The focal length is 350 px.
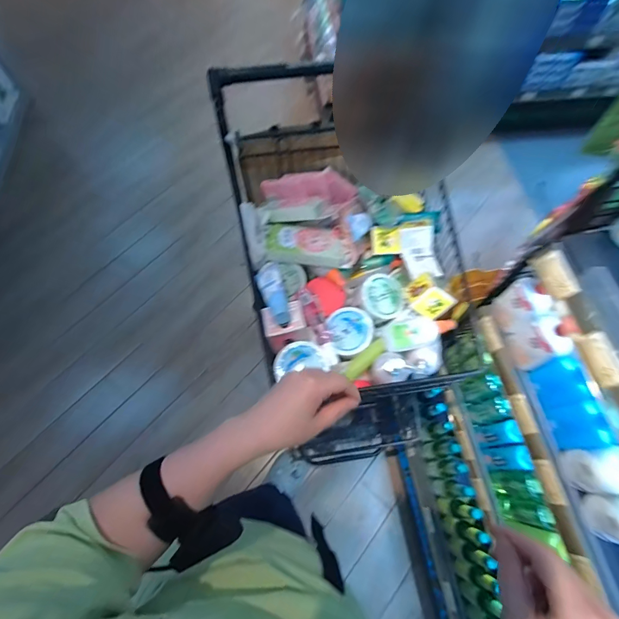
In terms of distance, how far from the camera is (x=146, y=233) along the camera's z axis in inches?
74.56

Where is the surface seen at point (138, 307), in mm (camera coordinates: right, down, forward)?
(-836, -9, 1721)

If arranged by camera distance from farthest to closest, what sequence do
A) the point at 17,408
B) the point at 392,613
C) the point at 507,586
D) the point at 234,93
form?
1. the point at 234,93
2. the point at 17,408
3. the point at 392,613
4. the point at 507,586

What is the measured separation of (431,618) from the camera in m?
1.215

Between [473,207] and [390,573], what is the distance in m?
1.793

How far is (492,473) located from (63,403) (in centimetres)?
163.0

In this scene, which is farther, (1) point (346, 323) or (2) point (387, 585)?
(2) point (387, 585)

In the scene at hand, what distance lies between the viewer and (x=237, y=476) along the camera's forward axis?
1412 mm

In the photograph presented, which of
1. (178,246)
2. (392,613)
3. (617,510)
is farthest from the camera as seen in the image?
(178,246)

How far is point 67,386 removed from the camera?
5.023 ft

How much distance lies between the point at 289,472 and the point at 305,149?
111.2cm

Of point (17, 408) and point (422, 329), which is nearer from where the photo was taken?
point (422, 329)

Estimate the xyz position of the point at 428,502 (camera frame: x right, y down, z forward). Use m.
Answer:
(0.382, 0.622, 1.132)

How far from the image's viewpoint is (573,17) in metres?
1.812

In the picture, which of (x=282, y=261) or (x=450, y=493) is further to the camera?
(x=450, y=493)

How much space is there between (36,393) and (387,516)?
5.097 feet

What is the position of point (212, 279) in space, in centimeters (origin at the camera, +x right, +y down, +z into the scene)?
(-48.0, -14.6, 173.1)

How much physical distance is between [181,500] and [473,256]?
80.84 inches

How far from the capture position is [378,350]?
2.117ft

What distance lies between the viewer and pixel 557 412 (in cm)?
56.2

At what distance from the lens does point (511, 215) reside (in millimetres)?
1907

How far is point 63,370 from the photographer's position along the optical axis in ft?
5.129

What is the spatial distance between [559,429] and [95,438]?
1640 millimetres
